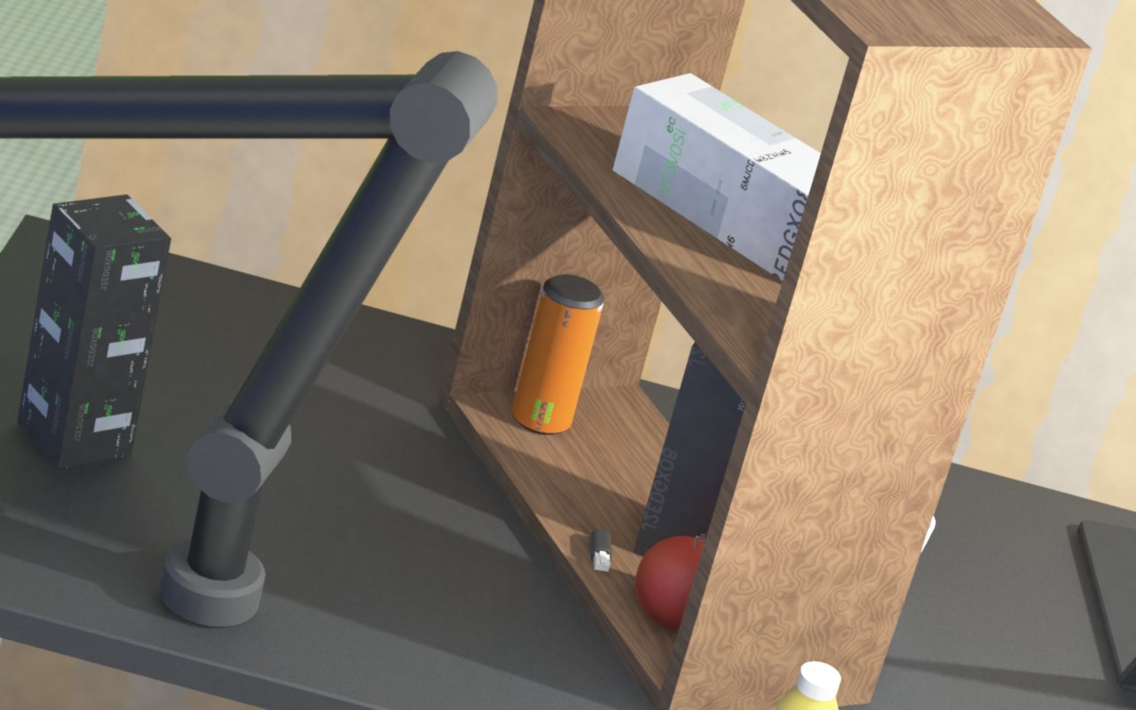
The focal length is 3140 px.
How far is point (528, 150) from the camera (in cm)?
261.1
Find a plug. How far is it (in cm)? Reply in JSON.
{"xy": [600, 549], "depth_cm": 253.7}
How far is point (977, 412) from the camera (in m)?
3.120
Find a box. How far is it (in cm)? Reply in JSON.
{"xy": [718, 167], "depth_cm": 243.9}
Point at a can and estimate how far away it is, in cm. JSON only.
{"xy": [557, 354], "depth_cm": 265.3}
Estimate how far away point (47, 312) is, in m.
2.494
